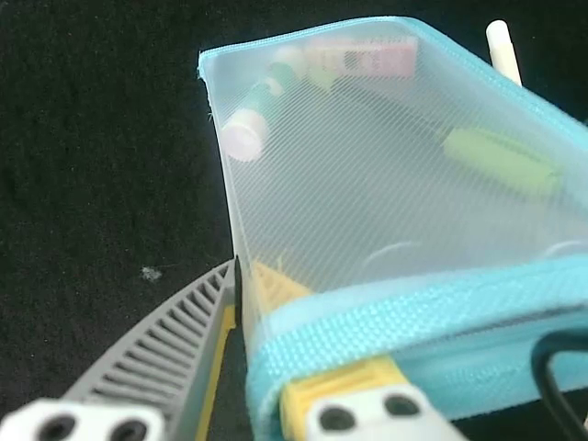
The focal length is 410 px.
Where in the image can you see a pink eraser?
[364, 57]

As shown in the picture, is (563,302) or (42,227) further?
(42,227)

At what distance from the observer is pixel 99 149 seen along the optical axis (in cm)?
33.6

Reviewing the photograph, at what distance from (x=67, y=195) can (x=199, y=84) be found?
13.8cm

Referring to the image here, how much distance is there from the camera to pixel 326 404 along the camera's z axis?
7.6 cm

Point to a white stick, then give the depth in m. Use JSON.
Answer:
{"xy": [502, 44], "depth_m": 0.314}

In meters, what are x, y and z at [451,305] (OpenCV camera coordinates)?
(0.035, 0.019, 0.093)

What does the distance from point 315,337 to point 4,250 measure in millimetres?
341

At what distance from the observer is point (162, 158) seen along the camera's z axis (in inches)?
13.08

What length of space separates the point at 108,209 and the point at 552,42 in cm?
36.5

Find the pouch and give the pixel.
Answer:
(386, 175)

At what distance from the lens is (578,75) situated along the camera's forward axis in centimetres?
30.8

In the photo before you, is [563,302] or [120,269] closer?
[563,302]

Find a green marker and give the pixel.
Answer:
[502,162]

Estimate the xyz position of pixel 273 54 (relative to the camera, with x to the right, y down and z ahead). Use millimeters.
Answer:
(-15, -123, 307)

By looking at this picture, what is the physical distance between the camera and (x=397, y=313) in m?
0.092

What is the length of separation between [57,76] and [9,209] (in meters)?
0.115

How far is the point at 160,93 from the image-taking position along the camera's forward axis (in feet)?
1.098

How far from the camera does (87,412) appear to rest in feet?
0.238

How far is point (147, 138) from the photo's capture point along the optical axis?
1.095ft
